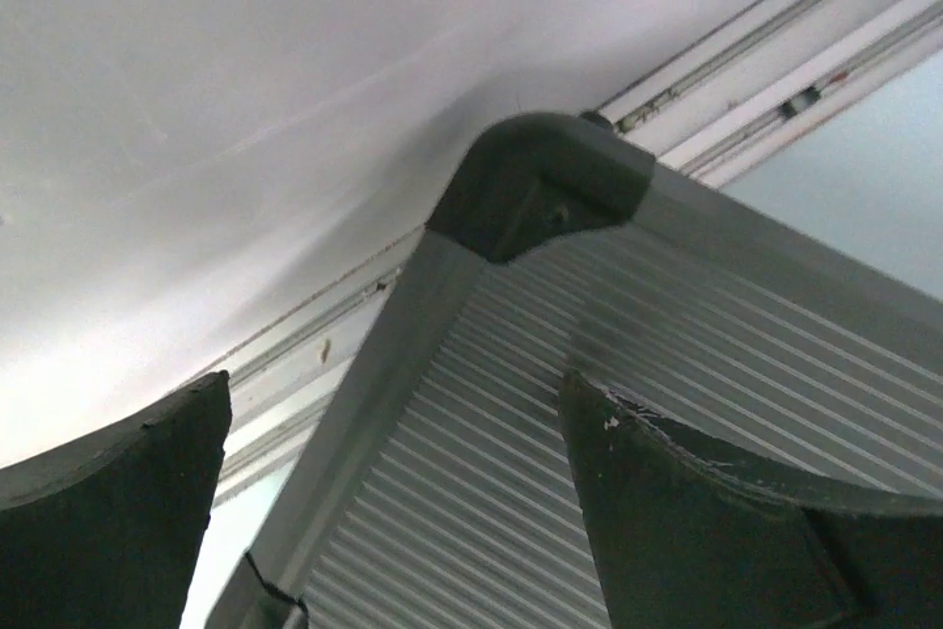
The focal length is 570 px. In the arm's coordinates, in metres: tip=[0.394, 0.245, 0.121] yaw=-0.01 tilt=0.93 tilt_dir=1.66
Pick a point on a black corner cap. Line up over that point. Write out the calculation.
Black corner cap: at (550, 180)
Where the gripper would land: (397, 384)
Offset right in the picture ≈ 0.042 m
Offset up in the picture ≈ 0.056 m
Picture right, in the arm's axes = (cos(yaw), sin(yaw)) = (cos(-0.01), sin(-0.01)) = (1.000, -0.010)
Picture up, in the arm's axes = (-sin(yaw), cos(yaw)) = (0.010, 1.000)
Move = offset right × picture right + offset up × picture up = 0.042 × (1.000, -0.010) + 0.056 × (0.010, 1.000) = (0.043, 0.056) m
New position = tip + move = (0.394, 0.245) + (0.043, 0.056) = (0.437, 0.301) m
Length of the move = √(0.043² + 0.056²) = 0.071 m
Lined up already (within 0.02 m)? 0.071 ≥ 0.02, so no
